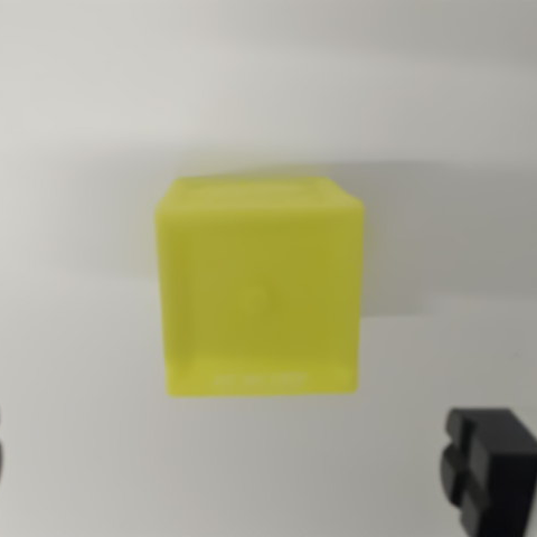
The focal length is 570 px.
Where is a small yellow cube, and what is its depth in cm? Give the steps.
Position in the image: (261, 254)
Opposite edges: (161, 287), (359, 284)
Span in pixels = √((359 − 161)² + (287 − 284)²) = 198 px
Physical span ≈ 5.5 cm
Distance = focal length × physical span / span in pixels = 570 × 5.5 / 198 = 15.8 cm
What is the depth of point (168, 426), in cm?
22.7
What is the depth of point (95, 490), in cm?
23.5
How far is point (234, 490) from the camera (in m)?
0.236
